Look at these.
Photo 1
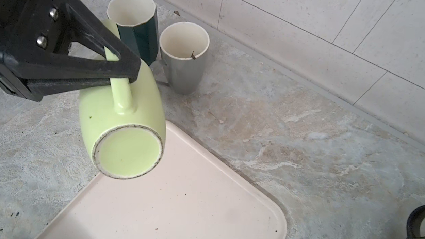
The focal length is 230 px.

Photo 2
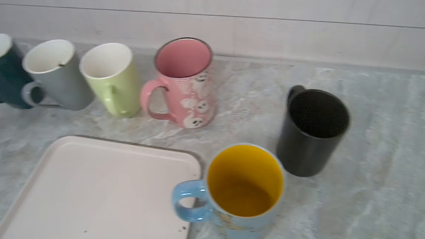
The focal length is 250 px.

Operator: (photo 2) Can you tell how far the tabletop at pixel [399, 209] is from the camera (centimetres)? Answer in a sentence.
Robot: The tabletop at pixel [399, 209] sits about 35.2 centimetres away.
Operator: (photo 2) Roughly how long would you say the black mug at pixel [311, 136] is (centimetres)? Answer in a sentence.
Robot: My estimate is 12.3 centimetres.
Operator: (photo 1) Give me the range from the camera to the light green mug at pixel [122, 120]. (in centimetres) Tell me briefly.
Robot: Roughly 15.1 centimetres from the viewpoint.
